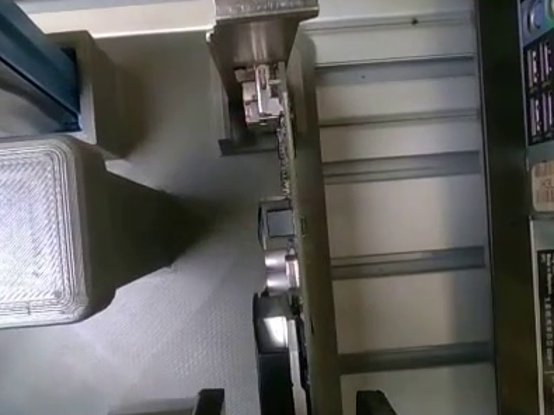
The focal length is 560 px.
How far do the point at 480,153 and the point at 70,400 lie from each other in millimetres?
186

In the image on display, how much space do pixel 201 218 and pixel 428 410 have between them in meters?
0.122

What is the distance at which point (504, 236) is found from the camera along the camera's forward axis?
0.692 feet

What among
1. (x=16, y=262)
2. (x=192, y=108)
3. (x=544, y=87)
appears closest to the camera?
(x=16, y=262)

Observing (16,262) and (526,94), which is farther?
(526,94)

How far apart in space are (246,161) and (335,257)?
0.174 feet

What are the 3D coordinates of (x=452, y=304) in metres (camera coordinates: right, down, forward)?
(0.072, 0.040, 0.228)

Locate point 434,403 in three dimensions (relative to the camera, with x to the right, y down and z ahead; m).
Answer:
(0.065, 0.081, 0.227)

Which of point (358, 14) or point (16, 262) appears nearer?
point (16, 262)

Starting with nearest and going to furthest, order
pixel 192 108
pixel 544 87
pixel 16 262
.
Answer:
pixel 16 262 < pixel 544 87 < pixel 192 108

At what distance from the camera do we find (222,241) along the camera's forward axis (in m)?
0.219

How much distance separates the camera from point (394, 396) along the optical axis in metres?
0.226

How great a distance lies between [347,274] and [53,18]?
15.9cm

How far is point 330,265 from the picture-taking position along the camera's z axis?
225 mm

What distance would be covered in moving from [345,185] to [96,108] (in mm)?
102

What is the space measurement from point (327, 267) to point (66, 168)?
15.5 centimetres

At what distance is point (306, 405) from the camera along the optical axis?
0.145 meters

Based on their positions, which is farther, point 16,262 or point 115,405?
point 115,405

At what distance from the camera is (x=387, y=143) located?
0.229 m

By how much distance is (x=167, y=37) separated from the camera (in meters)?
0.223

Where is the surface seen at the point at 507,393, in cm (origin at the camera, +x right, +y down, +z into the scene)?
(8.8, 7.1, 21.1)

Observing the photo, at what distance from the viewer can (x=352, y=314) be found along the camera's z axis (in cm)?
22.6

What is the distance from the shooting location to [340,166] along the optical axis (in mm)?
228
